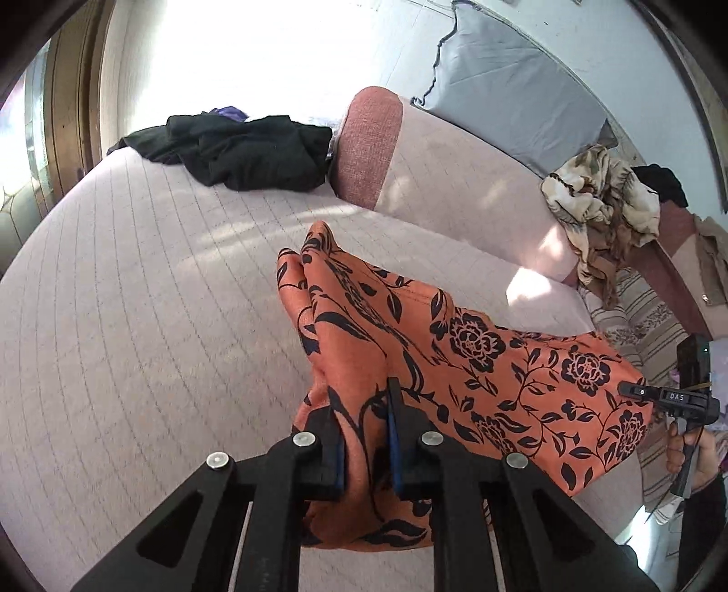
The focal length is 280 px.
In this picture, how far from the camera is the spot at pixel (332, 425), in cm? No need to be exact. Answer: I'd estimate 9 cm.
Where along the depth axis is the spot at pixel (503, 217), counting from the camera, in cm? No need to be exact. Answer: It's about 60 cm away.
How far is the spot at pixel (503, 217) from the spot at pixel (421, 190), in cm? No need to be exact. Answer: About 23 cm, straight-line.
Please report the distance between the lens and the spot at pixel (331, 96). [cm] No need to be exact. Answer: Estimated at 62 cm.
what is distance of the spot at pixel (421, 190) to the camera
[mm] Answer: The camera is 556 mm from the spot at pixel (421, 190).
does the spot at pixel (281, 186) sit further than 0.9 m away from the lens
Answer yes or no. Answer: no
